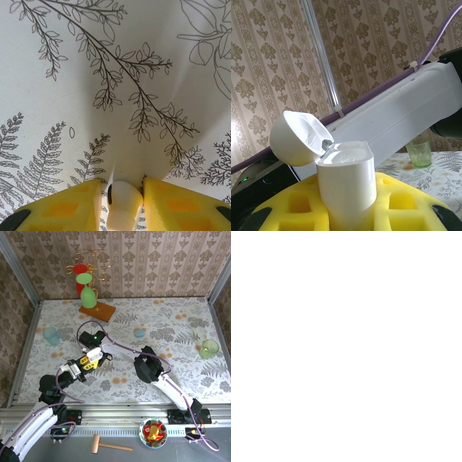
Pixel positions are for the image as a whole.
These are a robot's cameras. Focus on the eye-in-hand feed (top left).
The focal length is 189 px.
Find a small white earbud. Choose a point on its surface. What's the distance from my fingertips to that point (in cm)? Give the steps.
Where the fingertips would meet: at (122, 187), depth ≈ 9.3 cm
Small white earbud: at (121, 207), depth ≈ 8.4 cm
Forward = object depth - fingertip depth = 8.4 - 9.3 = -0.9 cm
Right of the fingertips ≈ 0.0 cm
Down from the fingertips ≈ 0.6 cm
Total distance = sqrt(forward^2 + right^2 + down^2) = sqrt((-0.9)^2 + 0.0^2 + 0.6^2) = 1.1 cm
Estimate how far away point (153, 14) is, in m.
0.068
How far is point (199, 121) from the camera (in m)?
0.083
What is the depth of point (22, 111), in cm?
7.9
